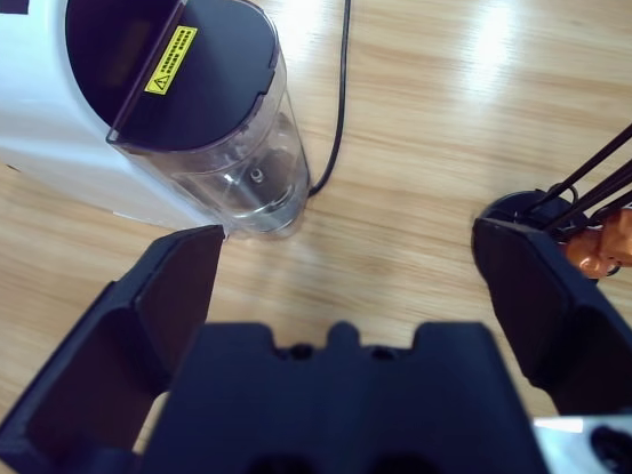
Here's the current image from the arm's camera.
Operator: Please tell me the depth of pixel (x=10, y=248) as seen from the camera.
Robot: roughly 36.9 cm
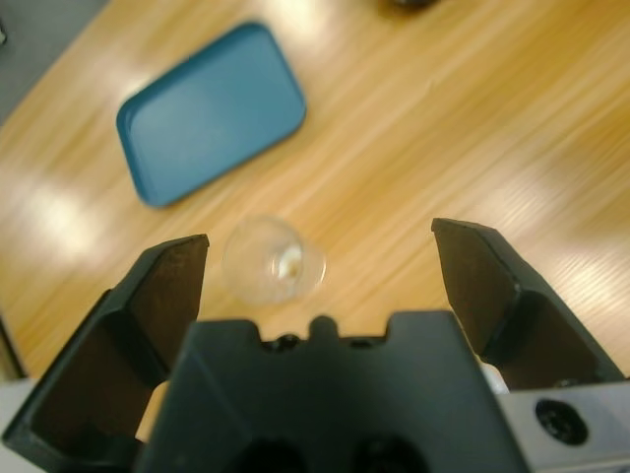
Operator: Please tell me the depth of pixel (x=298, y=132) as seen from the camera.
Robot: roughly 33.1 cm
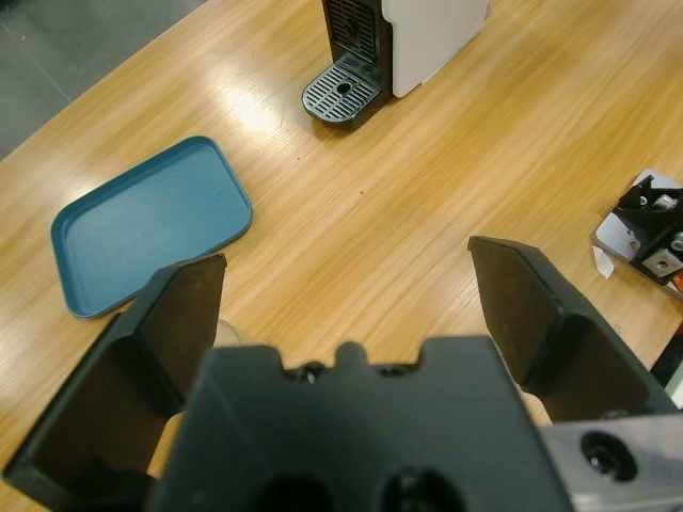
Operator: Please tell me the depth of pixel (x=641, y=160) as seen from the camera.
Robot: roughly 34.5 cm
